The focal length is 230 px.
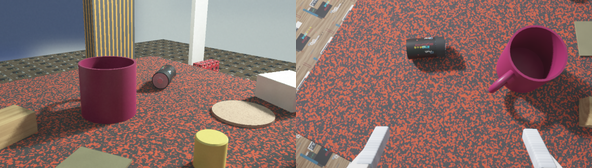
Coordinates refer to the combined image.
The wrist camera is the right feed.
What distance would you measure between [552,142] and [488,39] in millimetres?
194

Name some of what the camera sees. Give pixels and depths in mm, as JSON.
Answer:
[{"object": "battery", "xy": [426, 47], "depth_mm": 353}, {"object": "mug", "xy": [531, 59], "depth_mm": 373}]

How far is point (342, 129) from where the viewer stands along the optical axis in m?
0.359

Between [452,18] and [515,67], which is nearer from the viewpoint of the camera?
[515,67]

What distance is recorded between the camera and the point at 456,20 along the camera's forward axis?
398mm

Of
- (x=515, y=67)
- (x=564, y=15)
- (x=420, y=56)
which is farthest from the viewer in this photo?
(x=564, y=15)

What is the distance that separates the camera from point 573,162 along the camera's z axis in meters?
0.337

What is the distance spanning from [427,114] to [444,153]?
0.216 ft

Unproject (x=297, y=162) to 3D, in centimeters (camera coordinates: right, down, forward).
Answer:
(-78.3, 41.9, 123.5)

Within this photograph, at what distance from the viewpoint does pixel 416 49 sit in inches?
13.93

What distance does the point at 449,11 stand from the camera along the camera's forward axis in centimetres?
40.3

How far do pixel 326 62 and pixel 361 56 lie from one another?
0.059 meters

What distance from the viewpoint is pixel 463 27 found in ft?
1.295

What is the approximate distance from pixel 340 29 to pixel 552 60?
14.01 inches

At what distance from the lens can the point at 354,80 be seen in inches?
14.84

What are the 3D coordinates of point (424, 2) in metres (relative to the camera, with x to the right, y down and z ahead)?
(-0.037, -0.147, 0.408)

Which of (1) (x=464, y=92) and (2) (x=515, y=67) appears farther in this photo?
(1) (x=464, y=92)

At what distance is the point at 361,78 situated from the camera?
37.7 centimetres
